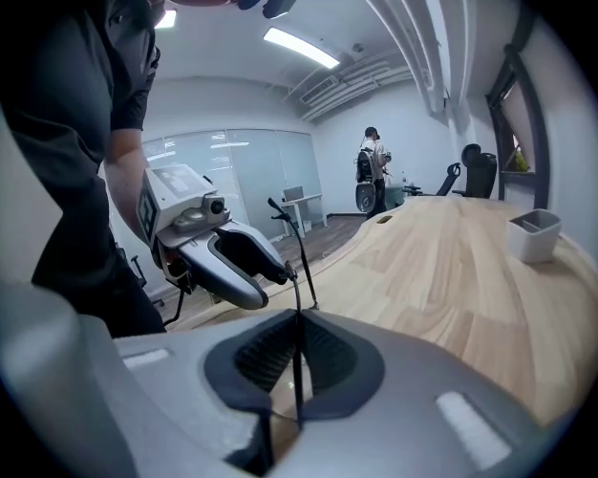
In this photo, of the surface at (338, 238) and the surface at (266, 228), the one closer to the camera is the surface at (338, 238).
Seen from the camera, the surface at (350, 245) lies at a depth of 0.38 m.
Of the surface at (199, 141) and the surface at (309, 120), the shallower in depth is the surface at (199, 141).
